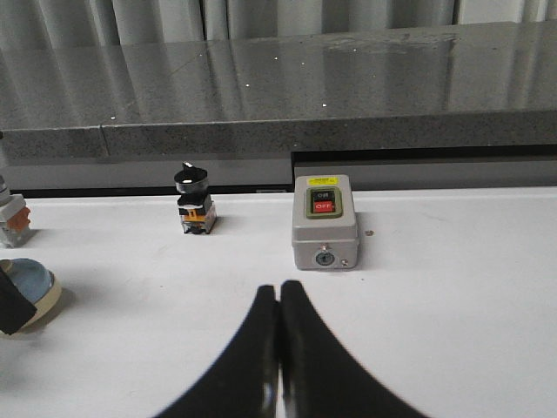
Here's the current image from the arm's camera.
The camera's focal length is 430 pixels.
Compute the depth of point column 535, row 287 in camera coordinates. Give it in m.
Approximately 0.354 metres.
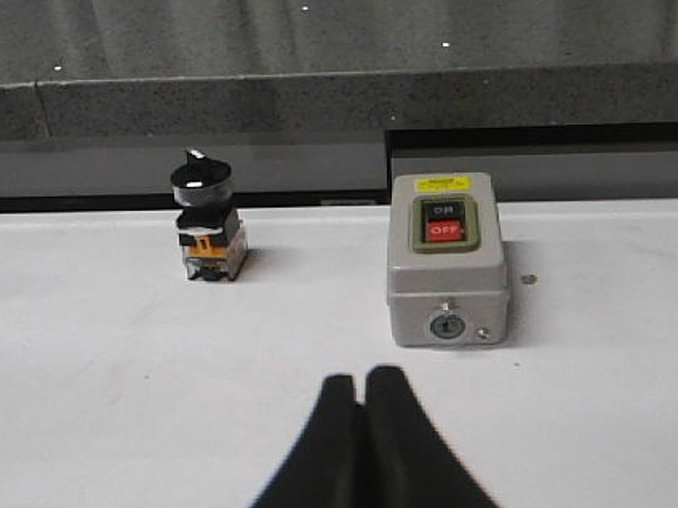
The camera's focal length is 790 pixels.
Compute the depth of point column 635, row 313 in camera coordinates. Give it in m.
Approximately 0.403 metres.
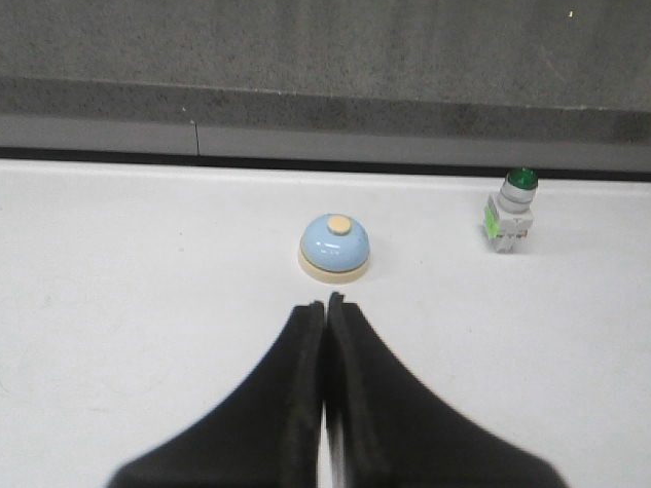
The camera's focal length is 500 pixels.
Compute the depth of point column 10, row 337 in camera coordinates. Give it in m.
Approximately 0.367 metres.
